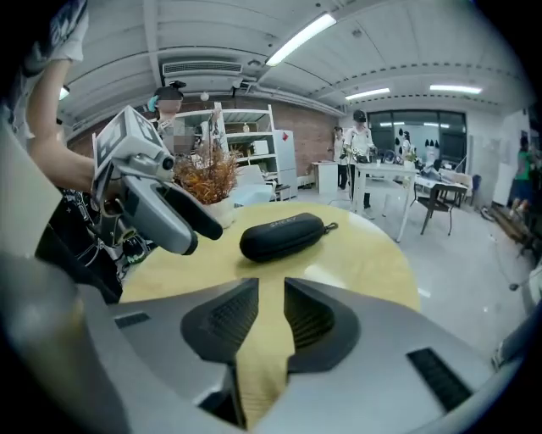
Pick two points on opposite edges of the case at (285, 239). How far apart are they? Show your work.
Actual size: about 6.4 cm
Endpoints: (280, 219), (290, 255)
Size in pixels = sqrt((290 - 280)^2 + (255 - 219)^2) = 37 px
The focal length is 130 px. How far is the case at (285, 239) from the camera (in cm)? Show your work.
Depth = focal length * actual size / size in pixels = 130 * 6.4 / 37 = 22.5 cm
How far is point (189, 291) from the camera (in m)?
0.168
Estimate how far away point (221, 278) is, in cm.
19.2
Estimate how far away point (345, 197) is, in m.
2.587
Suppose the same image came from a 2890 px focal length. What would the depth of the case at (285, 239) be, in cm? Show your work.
Depth = focal length * actual size / size in pixels = 2890 * 6.4 / 37 = 499.9 cm
